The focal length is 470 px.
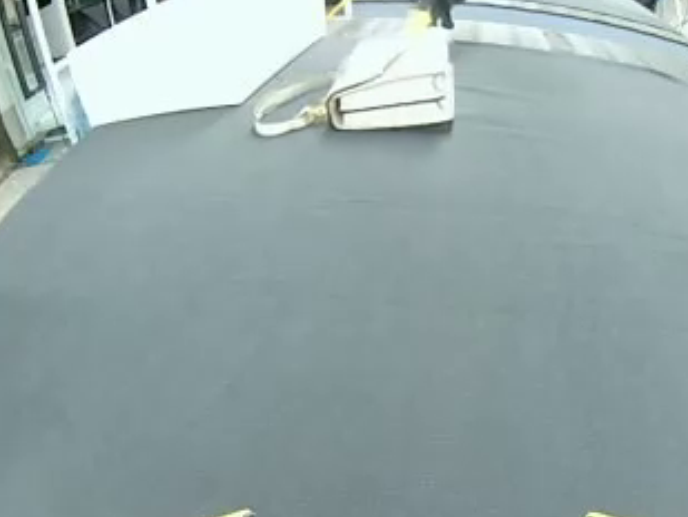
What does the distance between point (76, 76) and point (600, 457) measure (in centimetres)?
85.6

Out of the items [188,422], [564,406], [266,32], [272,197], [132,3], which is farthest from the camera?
[132,3]

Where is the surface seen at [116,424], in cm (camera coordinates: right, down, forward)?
(-15.8, 10.2, 27.9)

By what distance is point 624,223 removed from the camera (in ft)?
1.231

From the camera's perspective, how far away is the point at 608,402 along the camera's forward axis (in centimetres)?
24.5

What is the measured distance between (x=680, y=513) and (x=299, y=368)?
25.0 centimetres

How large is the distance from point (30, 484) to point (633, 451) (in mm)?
398

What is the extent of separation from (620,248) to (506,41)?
2.175 ft

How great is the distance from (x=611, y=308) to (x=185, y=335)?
31.2 centimetres

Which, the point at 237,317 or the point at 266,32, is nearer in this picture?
the point at 237,317

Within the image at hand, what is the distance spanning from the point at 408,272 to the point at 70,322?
0.958 feet

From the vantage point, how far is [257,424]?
267mm

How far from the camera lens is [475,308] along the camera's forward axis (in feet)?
1.035

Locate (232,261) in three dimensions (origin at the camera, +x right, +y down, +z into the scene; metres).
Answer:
(-0.092, 0.000, 0.386)

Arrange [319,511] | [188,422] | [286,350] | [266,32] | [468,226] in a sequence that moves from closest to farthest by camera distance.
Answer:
[319,511], [188,422], [286,350], [468,226], [266,32]

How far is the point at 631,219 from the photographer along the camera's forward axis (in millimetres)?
380

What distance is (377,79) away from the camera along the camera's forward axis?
0.517 m

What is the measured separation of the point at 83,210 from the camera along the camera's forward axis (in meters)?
0.507

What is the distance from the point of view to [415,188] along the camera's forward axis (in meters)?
0.436

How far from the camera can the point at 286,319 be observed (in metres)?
0.328

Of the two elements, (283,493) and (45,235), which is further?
(45,235)

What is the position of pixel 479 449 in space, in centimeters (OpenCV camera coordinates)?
(7.4, 10.4, 23.6)

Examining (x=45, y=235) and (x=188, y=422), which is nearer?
(x=188, y=422)
